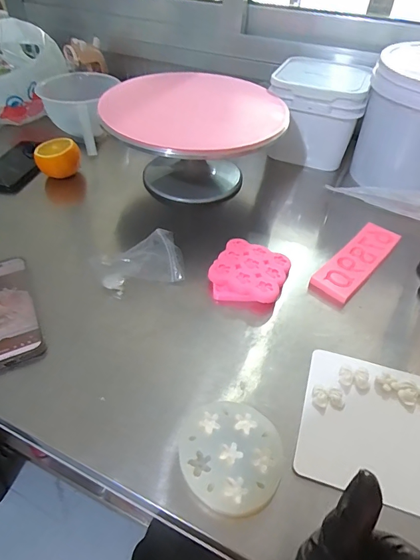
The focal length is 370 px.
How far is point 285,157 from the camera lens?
2.396 ft

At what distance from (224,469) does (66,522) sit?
91.7cm

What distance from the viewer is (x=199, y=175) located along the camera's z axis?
2.164 feet

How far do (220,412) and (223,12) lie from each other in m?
0.784

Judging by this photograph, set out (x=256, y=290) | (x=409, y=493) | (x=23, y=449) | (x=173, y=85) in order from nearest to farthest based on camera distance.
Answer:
1. (x=409, y=493)
2. (x=256, y=290)
3. (x=173, y=85)
4. (x=23, y=449)

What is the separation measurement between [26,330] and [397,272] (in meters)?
0.702

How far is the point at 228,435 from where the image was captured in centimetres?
34.8

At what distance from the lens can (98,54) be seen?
86.1cm

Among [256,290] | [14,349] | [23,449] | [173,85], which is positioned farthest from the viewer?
[23,449]

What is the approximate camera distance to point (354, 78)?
0.696 meters

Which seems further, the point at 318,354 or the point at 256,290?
the point at 256,290

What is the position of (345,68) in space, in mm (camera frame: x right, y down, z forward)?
(261, -405, 713)

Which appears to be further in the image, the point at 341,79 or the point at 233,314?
the point at 341,79

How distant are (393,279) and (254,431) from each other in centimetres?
57.1

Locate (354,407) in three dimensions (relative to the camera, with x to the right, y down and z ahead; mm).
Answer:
(148, 130, 379)

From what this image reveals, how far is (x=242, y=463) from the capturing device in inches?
13.11

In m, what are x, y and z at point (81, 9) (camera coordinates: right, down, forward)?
(-0.372, -0.781, 1.074)

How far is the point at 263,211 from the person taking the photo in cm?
81.3

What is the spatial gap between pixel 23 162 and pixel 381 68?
27.09 inches

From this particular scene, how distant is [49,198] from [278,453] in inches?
24.17

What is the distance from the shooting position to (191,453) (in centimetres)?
33.5

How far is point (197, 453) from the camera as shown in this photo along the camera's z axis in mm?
335
